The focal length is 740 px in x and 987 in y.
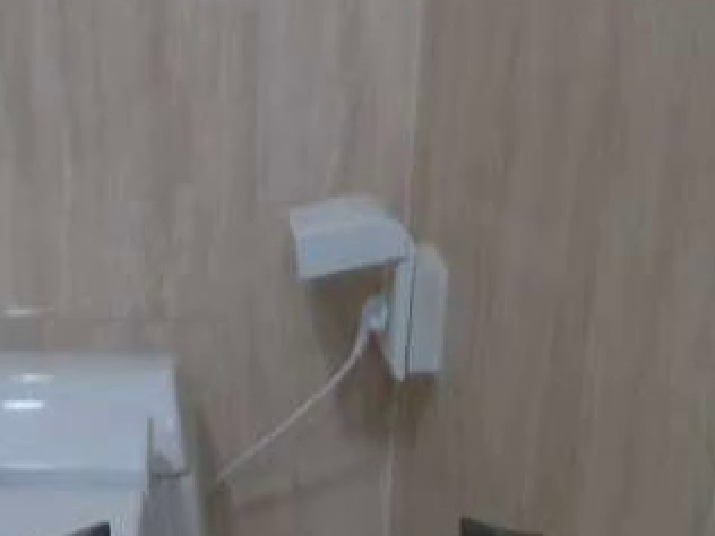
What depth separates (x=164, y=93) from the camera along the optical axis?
822 mm

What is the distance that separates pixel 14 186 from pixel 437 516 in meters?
0.54

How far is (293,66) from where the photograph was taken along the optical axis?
848 mm

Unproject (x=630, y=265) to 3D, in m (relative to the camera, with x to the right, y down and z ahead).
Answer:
(0.165, 0.000, 0.481)

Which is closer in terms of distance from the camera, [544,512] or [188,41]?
[544,512]

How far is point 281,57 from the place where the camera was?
0.84 meters

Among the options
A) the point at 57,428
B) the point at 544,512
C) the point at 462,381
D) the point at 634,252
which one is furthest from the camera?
the point at 462,381

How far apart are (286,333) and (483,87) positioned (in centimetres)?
33.6

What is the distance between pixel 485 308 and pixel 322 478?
0.35m

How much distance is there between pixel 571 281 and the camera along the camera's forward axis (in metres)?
0.55

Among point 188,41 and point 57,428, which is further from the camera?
point 188,41

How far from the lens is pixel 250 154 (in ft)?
2.80

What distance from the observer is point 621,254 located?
492 millimetres

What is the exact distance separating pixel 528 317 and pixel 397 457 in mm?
363

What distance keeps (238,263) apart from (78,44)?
0.26 metres

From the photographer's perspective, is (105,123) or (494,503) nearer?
(494,503)

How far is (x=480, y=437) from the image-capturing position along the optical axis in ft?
2.22

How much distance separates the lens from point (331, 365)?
0.92 metres

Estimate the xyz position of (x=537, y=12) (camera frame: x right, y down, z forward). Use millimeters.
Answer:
(137, -149, 609)

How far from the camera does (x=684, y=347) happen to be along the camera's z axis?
1.415 feet

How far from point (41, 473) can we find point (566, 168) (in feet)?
1.44

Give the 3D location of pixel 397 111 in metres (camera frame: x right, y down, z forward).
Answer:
(0.042, -0.135, 0.881)

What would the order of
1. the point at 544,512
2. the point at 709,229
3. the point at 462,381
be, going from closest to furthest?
the point at 709,229 → the point at 544,512 → the point at 462,381
